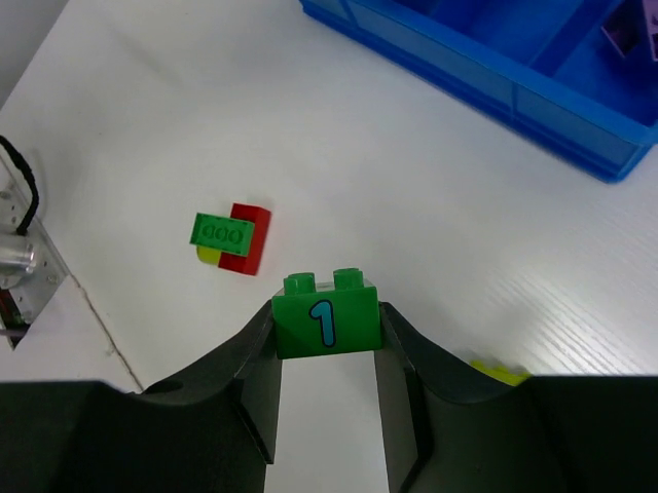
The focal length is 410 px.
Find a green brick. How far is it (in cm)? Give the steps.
Location: (325, 317)
Edges: (274, 318), (377, 307)
Span in the image = sqrt((377 - 274)**2 + (318 - 307)**2) = 104 px
True span ~ 3.2 cm
Distance = focal length * true span / span in the image = 410 * 3.2 / 104 = 12.6 cm
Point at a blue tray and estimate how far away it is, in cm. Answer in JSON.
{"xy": [458, 43], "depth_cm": 25.2}
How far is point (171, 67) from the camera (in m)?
0.480
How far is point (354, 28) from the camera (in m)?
0.361
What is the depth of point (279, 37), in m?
0.421
